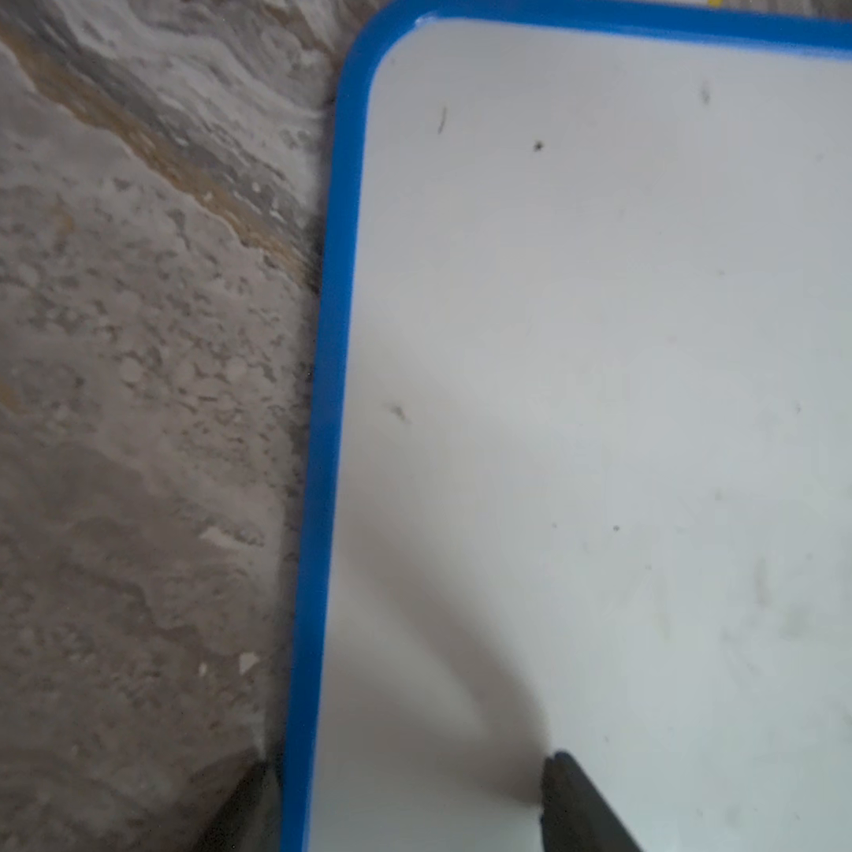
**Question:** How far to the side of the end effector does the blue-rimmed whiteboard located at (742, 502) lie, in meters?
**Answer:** I'd say 0.060 meters to the right.

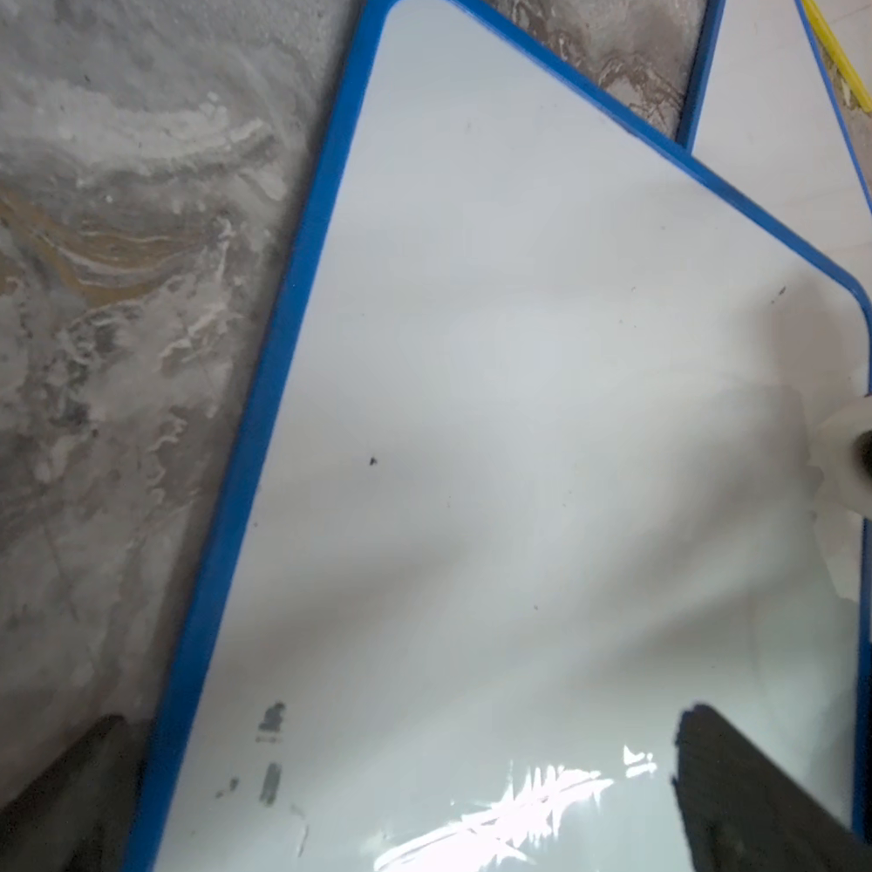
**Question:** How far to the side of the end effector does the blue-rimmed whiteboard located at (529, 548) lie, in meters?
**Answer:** I'd say 0.031 meters to the right.

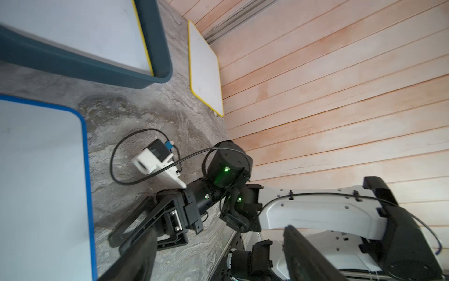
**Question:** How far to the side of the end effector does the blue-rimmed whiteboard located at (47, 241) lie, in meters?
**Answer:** I'd say 0.189 meters to the left.

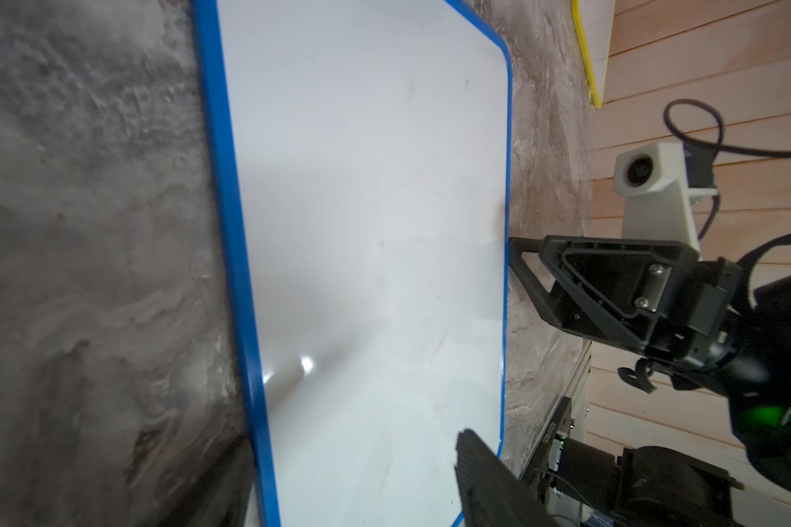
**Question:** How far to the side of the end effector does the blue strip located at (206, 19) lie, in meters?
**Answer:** I'd say 0.039 meters to the left.

